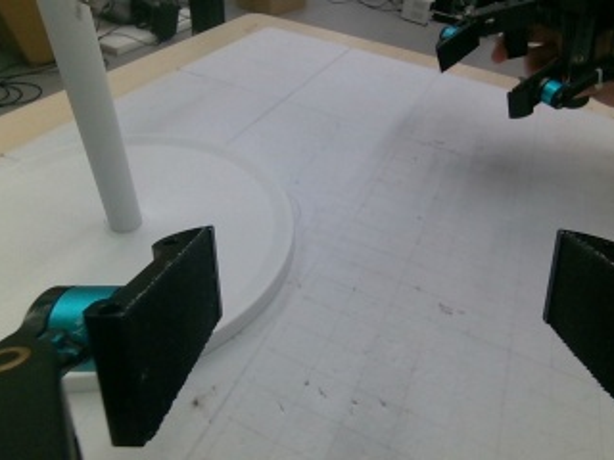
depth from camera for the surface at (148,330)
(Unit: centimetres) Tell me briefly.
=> Somewhere near 7.2 centimetres.
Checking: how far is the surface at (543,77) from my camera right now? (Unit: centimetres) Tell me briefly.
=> I'd say 27.8 centimetres.
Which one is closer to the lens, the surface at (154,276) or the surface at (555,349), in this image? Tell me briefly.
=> The surface at (154,276), it seems.
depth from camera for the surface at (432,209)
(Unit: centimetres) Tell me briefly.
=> About 31.6 centimetres from the camera.
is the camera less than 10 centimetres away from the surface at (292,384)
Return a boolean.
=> False
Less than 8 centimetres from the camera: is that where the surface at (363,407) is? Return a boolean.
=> False
